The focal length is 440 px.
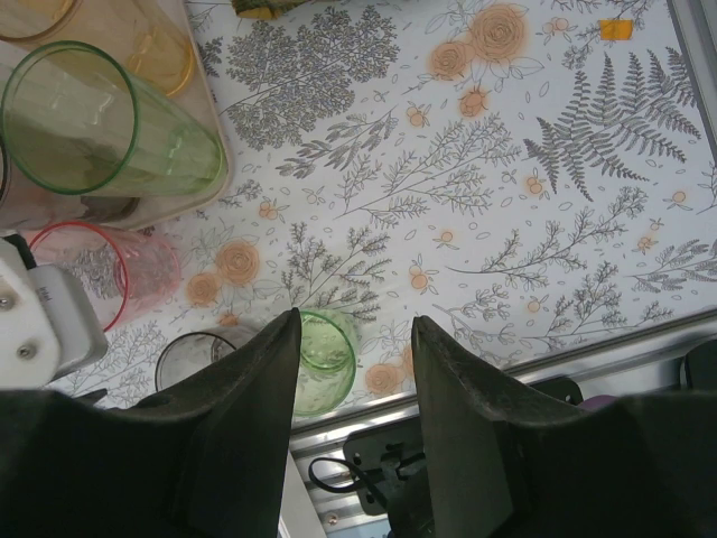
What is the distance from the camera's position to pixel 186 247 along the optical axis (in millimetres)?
388

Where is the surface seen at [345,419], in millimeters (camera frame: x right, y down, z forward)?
(-13, 132, 381)

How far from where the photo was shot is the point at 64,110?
0.909ft

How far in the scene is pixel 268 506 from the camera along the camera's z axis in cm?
9.9

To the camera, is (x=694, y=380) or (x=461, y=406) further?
(x=694, y=380)

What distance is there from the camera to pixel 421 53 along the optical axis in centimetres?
35.1

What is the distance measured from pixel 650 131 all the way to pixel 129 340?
1.544ft

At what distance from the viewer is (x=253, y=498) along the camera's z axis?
86 mm

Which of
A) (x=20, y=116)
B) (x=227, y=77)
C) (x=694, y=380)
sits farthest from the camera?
(x=227, y=77)

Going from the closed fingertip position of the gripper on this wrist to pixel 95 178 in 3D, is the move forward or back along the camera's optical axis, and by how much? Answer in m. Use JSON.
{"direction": "forward", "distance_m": 0.130}

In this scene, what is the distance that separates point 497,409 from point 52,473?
59 millimetres

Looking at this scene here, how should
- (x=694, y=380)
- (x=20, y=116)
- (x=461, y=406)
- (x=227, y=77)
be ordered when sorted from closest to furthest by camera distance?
(x=461, y=406)
(x=20, y=116)
(x=694, y=380)
(x=227, y=77)

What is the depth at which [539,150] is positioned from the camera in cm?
34.5

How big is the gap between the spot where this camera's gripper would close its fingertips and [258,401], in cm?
6.5

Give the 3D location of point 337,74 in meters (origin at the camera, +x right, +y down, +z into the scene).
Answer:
(-0.019, -0.158, 0.361)

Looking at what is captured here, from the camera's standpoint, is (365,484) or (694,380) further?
(365,484)

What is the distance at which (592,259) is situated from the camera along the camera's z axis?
34.5 centimetres

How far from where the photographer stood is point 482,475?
0.207ft

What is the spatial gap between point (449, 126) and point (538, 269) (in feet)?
0.44

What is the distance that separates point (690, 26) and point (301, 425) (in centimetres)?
44.0

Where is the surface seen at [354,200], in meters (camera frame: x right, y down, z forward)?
(-0.005, -0.056, 0.366)

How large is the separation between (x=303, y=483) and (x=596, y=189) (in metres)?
0.34

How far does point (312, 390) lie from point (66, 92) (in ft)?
0.92

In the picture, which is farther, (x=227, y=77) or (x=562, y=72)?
(x=227, y=77)

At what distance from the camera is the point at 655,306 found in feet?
1.12

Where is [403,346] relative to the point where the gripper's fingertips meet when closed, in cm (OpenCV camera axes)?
(3.8, 4.7, 22.0)

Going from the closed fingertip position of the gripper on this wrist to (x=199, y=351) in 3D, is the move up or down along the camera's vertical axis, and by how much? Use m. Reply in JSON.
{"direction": "down", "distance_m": 0.045}
